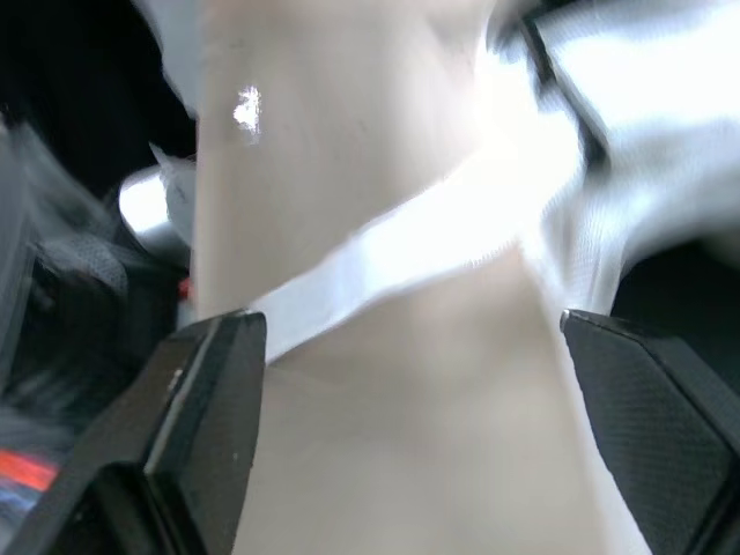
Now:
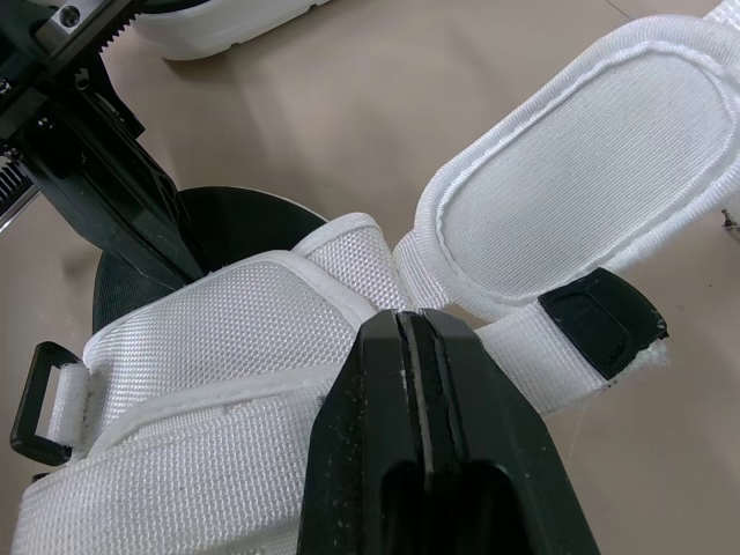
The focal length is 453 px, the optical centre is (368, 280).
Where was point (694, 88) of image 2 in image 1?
out of view
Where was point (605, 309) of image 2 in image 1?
moved
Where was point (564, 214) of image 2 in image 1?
out of view
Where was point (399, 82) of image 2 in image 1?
out of view
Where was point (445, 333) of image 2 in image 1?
on the gripper
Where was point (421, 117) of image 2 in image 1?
out of view
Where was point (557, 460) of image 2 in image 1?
on the gripper
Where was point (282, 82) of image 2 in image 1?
out of view
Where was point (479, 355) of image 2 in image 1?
on the gripper
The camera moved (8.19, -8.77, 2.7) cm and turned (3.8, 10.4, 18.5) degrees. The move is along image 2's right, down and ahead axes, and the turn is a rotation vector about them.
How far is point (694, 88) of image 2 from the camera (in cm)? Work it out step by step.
Match in image 1: out of view, so can't triangulate
Depth: about 9.7 cm
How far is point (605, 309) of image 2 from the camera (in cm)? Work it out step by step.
Match in image 1: it moved, so can't triangulate
Depth: about 8.8 cm
